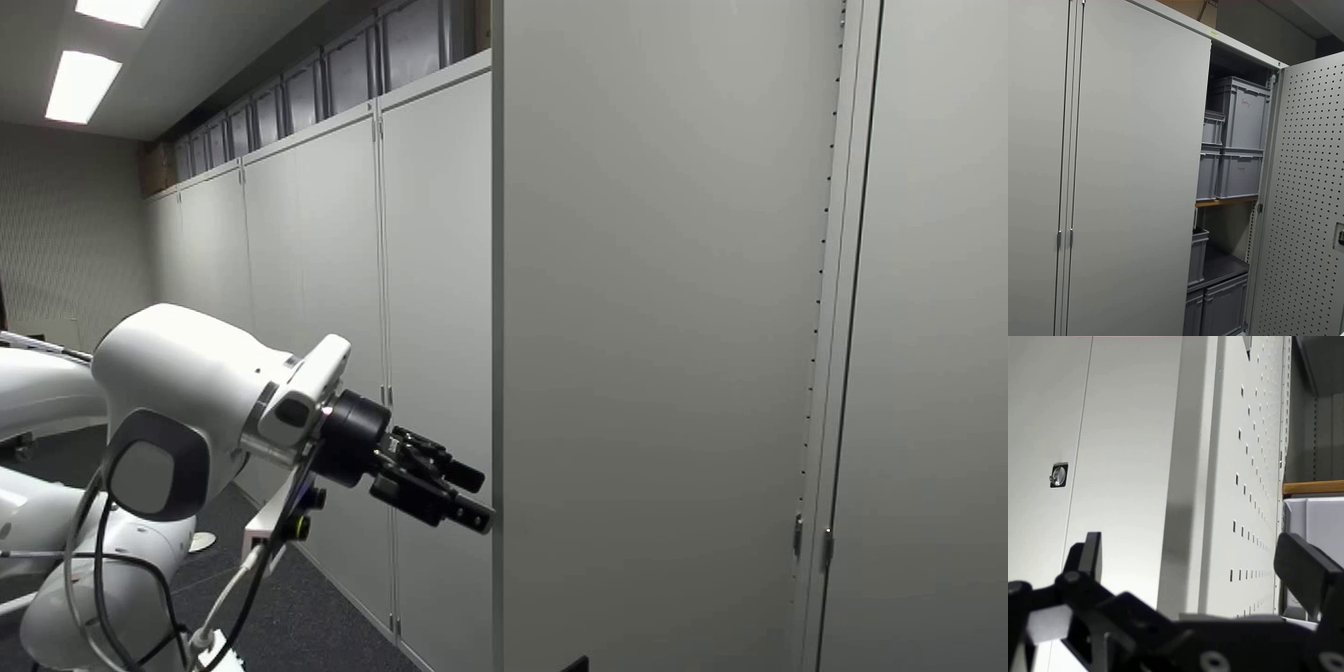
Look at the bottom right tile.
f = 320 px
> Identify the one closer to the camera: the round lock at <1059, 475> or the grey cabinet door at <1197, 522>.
The grey cabinet door
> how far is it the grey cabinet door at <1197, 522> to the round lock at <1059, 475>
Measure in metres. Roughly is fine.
1.09 m
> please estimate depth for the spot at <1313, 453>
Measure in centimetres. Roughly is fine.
136 cm
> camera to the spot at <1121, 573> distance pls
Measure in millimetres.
937 mm
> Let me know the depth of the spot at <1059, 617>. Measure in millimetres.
105 mm
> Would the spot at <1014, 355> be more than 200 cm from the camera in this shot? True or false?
False
